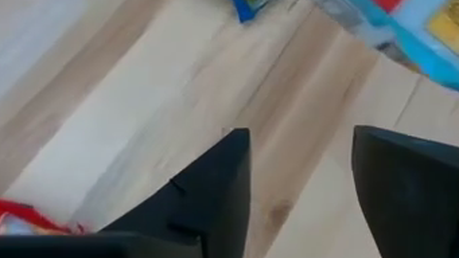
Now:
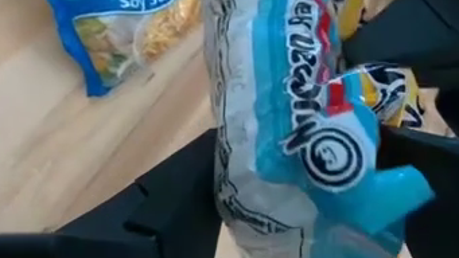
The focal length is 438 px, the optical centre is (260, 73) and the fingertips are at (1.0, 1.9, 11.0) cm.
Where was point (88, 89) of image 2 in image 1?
[239, 16]
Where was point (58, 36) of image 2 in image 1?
out of view
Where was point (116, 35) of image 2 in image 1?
out of view
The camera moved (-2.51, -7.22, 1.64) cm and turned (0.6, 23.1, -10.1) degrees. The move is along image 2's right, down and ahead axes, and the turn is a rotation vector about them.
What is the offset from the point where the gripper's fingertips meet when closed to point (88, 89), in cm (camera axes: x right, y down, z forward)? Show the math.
In image 1: (239, 16)
Lens distortion: small
Corrected for the turn = (239, 16) rotated by (-0.6, -23.1, 10.1) degrees = (61, -5)
Shift in y = -5 − 89 = -94 px
Pixels from centre = -5 − 73 = -78 px
Depth = (focal length × move down − pixels from centre × move ahead) / shift = (438 × (-7.22) − (-78) × 1.64) / (-94) = (-3162.36 − (-127.92)) / (-94) = -3034.44 / (-94) = 32.3 cm
Right of the camera ≈ -12.8 cm
Down from the camera ≈ 1.2 cm
Offset = (right, down, depth) − fingertips = (-12.8, 1.2, 32.3) − (1.0, 1.9, 11.0) = (-13.8, -0.7, 21.3) cm
Is that point where the fingertips would close? no
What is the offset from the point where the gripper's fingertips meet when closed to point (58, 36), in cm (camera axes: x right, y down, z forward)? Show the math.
In image 1: out of view, so can't triangulate
Depth by eye ≈ 29.0 cm
Right of the camera = (x − centre x) × depth / focal length = (58 − 260) × 29.0 / 438 = -13.4 cm
Down from the camera = (y − centre y) × depth / focal length = (36 − 73) × 29.0 / 438 = -2.4 cm
Offset = (right, down, depth) − fingertips = (-13.4, -2.4, 29.0) − (1.0, 1.9, 11.0) = (-14.4, -4.3, 18.0) cm
Is that point where the fingertips would close? no
